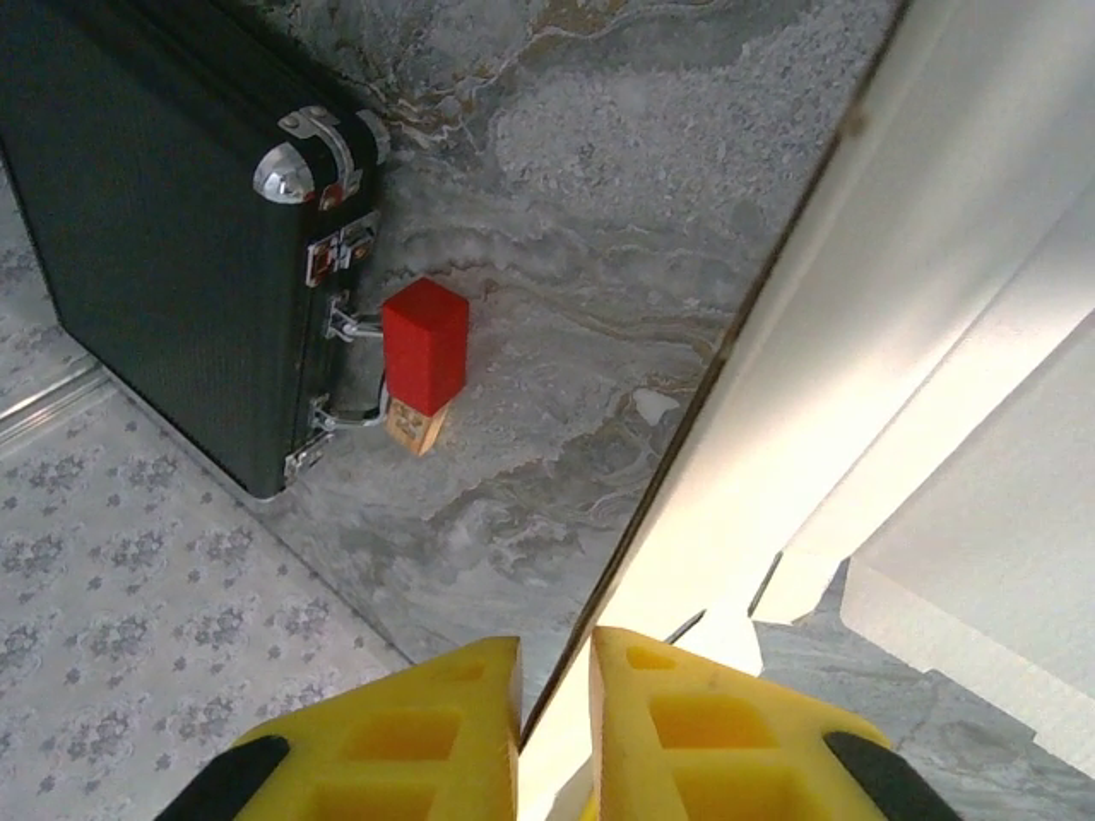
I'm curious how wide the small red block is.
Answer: Around 4.1 centimeters.
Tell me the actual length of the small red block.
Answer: Around 6.6 centimeters.
